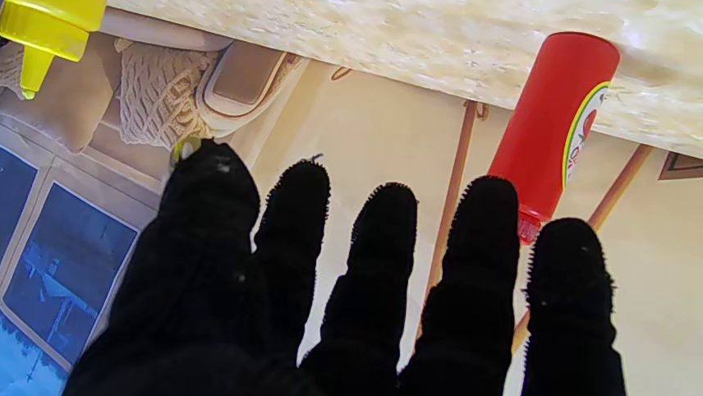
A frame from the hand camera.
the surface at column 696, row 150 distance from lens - 39.7 centimeters
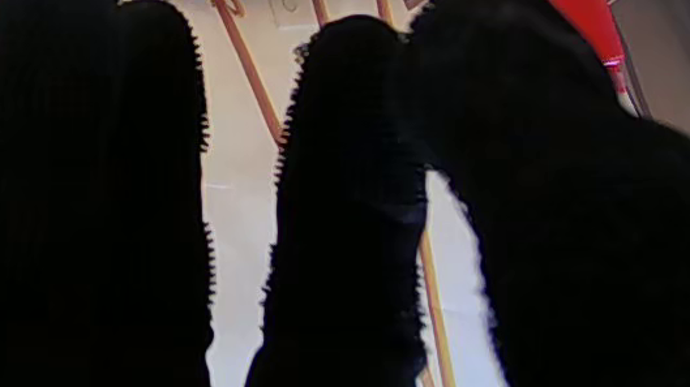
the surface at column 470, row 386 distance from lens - 61.0 centimeters
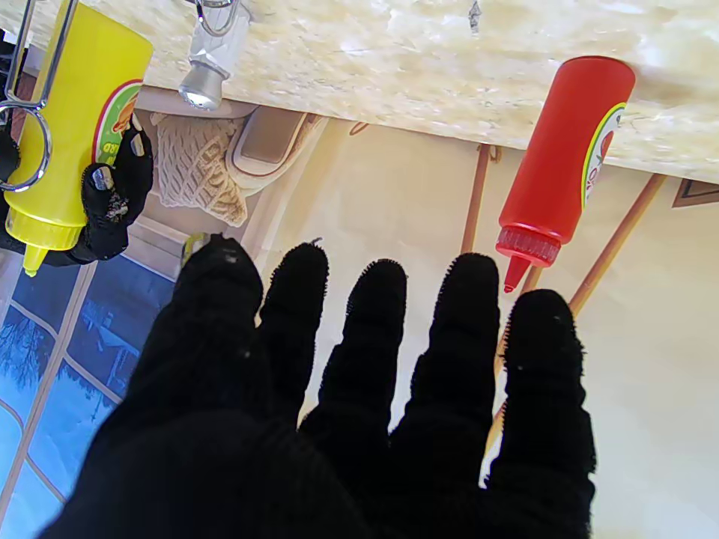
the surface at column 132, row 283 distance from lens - 62.4 centimeters
